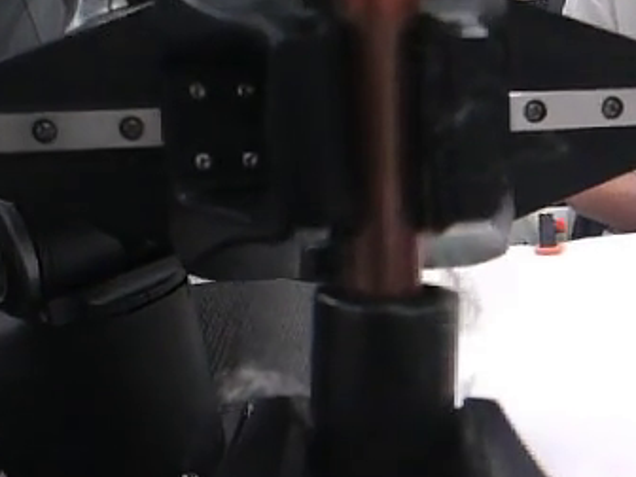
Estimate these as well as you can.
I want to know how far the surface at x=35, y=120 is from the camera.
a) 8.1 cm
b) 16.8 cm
b)
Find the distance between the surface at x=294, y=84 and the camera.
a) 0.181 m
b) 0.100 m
b)
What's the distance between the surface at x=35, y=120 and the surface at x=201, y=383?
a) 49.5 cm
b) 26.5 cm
b)
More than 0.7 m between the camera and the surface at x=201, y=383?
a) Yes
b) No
b)
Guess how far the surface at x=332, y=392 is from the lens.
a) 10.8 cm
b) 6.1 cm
a)
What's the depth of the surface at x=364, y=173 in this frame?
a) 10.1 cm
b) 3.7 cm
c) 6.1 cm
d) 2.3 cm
a)
